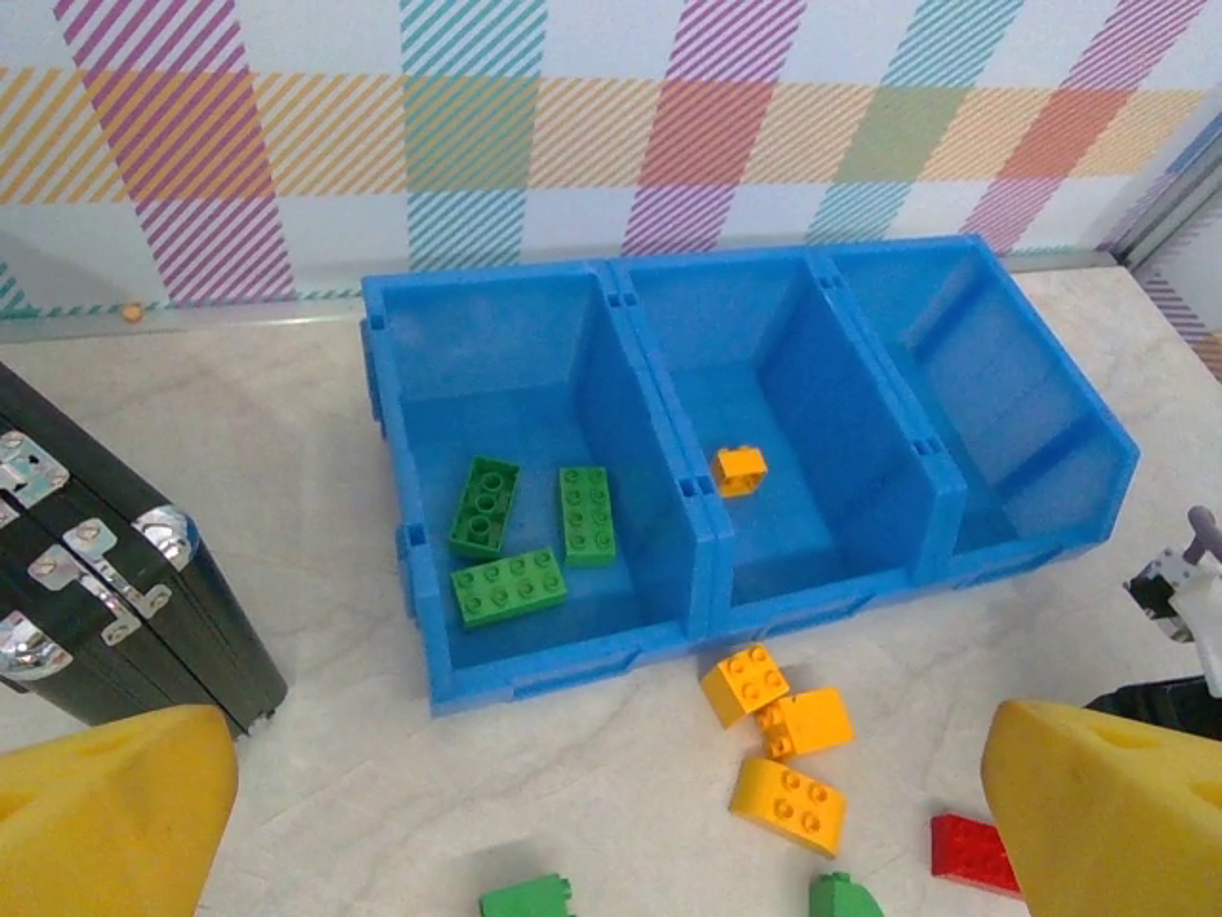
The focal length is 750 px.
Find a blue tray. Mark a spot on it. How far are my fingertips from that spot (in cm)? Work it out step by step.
Where the fingertips would meet: pixel (606, 745), depth ≈ 9.3 cm
Blue tray: pixel (995, 415), depth ≈ 57.0 cm
Ahead = object depth - fingertip depth = 57.0 - 9.3 = 47.7 cm
Right of the fingertips ≈ 30.1 cm
Down from the fingertips ≈ -7.0 cm
Distance = √(ahead² + right² + down²) = √(47.7² + 30.1² + (-7.0)²) = 56.8 cm
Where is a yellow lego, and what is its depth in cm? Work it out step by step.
Pixel: (778, 797)
Opposite edges: (739, 781), (840, 826)
Size in the image = √((840 - 739)² + (826 - 781)²) = 111 px
Physical size ≈ 5.9 cm
Depth = focal length × physical size / size in the image = 750 × 5.9 / 111 = 39.9 cm
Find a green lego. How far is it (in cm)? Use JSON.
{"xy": [583, 486], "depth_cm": 49.3}
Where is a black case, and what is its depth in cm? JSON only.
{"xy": [117, 591], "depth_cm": 22.3}
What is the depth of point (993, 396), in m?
0.569
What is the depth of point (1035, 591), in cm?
54.2
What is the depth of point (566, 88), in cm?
49.7
